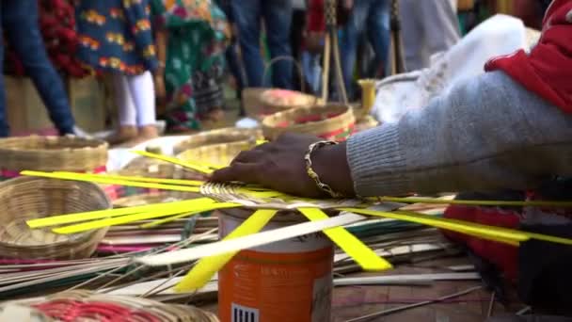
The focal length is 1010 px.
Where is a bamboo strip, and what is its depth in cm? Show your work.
Position in the image: (247, 240)
Edge pixels: (136, 261), (364, 217)
Size in the image = √((364 − 136)² + (261 − 217)²) = 232 px
True size ≈ 25.4 cm
Distance = focal length × true size ÷ size in the image = 1010 × 25.4 ÷ 232 = 110.6 cm
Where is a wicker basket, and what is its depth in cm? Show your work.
Position in the image: (311, 122)
Edge pixels: (262, 124), (355, 120)
Size in the image = √((355 − 262)² + (124 − 120)²) = 93 px
True size ≈ 22.6 cm
Distance = focal length × true size ÷ size in the image = 1010 × 22.6 ÷ 93 = 245.4 cm
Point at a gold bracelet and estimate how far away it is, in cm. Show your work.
Position in the image: (314, 173)
Edge pixels: (312, 143), (332, 197)
Size in the image = √((332 − 312)² + (197 − 143)²) = 58 px
True size ≈ 7.7 cm
Distance = focal length × true size ÷ size in the image = 1010 × 7.7 ÷ 58 = 134.1 cm
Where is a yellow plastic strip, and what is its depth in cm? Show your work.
Position in the image: (115, 213)
Edge pixels: (26, 222), (214, 201)
Size in the image = √((214 − 26)² + (222 − 201)²) = 189 px
True size ≈ 23.4 cm
Distance = focal length × true size ÷ size in the image = 1010 × 23.4 ÷ 189 = 125.0 cm
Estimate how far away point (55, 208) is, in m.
1.974
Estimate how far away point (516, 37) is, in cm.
265.6
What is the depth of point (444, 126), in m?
1.287
